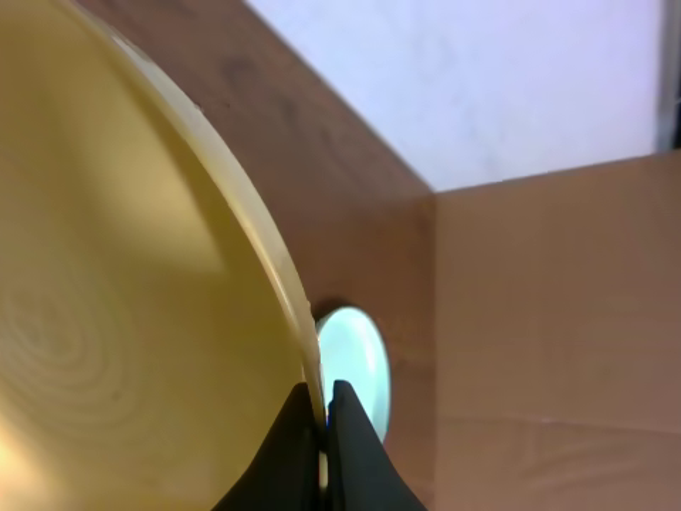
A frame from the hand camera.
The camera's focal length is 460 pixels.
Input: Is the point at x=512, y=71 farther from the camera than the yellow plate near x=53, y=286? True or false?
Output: true
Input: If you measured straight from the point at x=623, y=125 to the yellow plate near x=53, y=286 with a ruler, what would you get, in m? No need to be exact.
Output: 0.78 m
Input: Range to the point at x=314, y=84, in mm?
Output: 586 mm
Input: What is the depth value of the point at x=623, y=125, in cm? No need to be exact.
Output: 68 cm
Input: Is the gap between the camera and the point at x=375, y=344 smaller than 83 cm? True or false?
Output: true
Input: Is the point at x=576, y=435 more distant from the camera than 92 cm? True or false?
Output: false
